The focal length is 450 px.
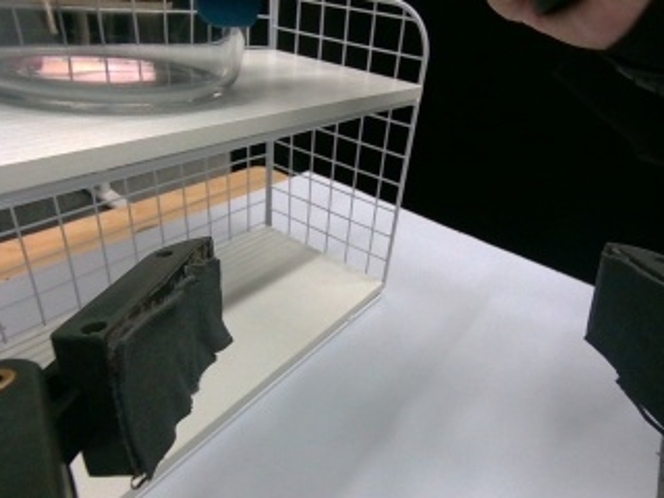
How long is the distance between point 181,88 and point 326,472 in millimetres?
231

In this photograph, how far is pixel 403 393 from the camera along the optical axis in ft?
1.10

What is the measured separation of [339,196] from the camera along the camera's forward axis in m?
0.61

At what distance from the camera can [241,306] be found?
0.38 metres

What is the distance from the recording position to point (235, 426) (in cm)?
30.1

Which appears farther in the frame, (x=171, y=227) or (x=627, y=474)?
(x=171, y=227)

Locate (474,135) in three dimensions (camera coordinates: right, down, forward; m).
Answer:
(0.287, -0.228, 0.888)

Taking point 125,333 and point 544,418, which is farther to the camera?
point 544,418

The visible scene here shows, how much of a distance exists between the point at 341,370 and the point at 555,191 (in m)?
0.63

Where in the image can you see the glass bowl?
(90, 63)

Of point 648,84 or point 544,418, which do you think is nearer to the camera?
point 648,84

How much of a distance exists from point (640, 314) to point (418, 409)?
266 mm

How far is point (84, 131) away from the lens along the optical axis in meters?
0.17

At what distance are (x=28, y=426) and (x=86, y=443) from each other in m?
0.02

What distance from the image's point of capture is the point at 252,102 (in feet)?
0.78

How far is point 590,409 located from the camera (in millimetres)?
337

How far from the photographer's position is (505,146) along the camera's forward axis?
84.5 centimetres

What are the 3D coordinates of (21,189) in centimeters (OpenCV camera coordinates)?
(-9.5, -1.8, 14.5)
